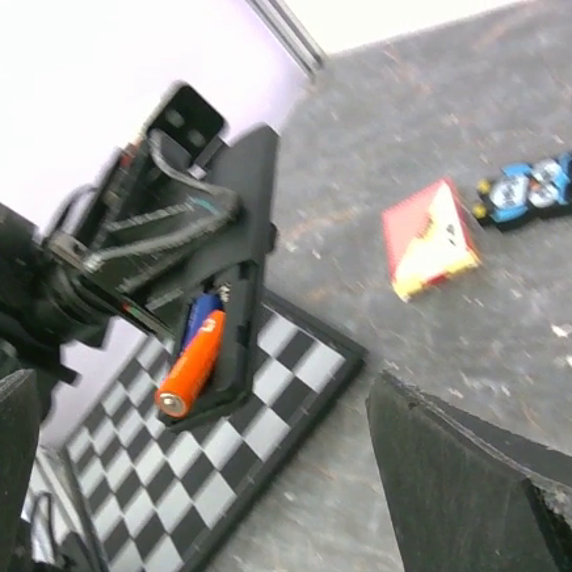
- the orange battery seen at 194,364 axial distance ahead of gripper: 33 millimeters
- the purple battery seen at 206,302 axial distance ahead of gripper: 67 millimeters
